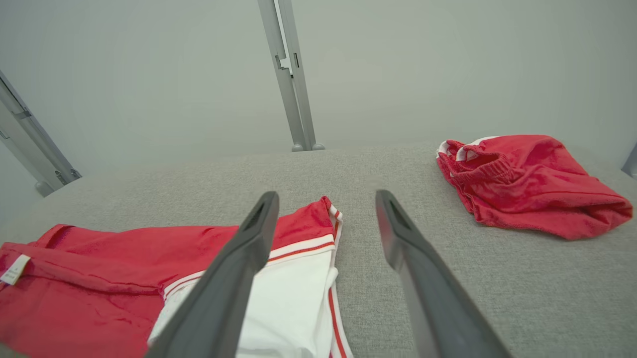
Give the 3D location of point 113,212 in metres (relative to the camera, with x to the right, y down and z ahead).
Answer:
(-0.324, 0.054, 0.382)

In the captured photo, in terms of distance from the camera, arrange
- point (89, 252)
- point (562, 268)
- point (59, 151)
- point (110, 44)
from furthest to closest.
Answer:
1. point (59, 151)
2. point (110, 44)
3. point (89, 252)
4. point (562, 268)

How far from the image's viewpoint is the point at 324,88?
672 millimetres

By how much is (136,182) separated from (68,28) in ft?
2.063

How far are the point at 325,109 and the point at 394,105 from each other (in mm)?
191

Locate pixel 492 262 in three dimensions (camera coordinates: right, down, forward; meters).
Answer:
(0.157, 0.075, 0.217)

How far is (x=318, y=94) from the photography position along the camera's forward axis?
0.684 m

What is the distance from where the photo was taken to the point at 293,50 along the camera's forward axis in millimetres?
630

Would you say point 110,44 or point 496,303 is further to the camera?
point 110,44

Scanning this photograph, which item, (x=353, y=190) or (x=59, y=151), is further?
(x=59, y=151)

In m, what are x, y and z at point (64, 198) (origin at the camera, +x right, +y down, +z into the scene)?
(-0.510, 0.040, 0.475)

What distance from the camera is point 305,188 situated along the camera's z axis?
1.152ft

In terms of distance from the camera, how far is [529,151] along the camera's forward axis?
25.8cm

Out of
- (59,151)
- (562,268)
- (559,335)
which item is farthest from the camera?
(59,151)

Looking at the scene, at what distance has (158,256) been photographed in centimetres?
25.6

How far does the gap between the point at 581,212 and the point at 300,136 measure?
0.656 m

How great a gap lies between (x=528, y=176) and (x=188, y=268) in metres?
0.350

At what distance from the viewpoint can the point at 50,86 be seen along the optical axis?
797 millimetres

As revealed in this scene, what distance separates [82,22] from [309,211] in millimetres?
915

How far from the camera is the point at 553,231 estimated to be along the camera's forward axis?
0.728 feet

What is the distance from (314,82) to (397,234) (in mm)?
648

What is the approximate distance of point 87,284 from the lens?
0.246 meters

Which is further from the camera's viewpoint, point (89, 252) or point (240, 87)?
point (240, 87)
